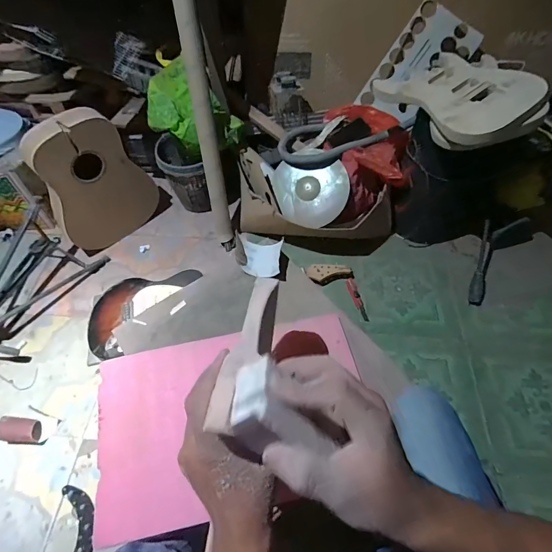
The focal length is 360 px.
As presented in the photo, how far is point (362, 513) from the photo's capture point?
23.4 centimetres

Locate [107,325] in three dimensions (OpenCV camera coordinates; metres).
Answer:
(-0.566, 0.167, 1.202)

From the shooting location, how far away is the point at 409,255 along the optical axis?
1.409 meters

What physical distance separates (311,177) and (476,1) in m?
0.927

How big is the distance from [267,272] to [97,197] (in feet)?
2.736

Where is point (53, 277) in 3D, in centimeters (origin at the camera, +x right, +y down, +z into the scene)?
(-86.7, 0.7, 140.0)

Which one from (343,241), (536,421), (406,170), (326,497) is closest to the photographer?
(326,497)

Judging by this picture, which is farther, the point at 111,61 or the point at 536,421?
the point at 111,61

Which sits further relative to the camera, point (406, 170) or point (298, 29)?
point (298, 29)

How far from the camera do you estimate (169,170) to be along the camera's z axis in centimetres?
137.3

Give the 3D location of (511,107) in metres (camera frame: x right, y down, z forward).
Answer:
(0.614, -0.441, 0.936)

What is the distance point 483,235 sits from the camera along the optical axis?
1.343m

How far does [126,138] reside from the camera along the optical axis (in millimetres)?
1581

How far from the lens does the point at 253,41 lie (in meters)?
1.444

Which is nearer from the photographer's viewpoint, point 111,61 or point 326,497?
point 326,497

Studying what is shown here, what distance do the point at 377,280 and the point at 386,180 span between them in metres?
0.376

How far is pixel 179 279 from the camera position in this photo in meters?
1.350

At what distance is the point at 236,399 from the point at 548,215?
4.928 feet

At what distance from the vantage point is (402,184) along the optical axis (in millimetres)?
1306

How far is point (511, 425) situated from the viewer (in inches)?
41.25

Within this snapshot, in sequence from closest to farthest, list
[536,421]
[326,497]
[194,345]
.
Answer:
[326,497], [194,345], [536,421]

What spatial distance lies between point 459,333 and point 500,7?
47.69 inches

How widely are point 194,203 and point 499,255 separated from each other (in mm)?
1222
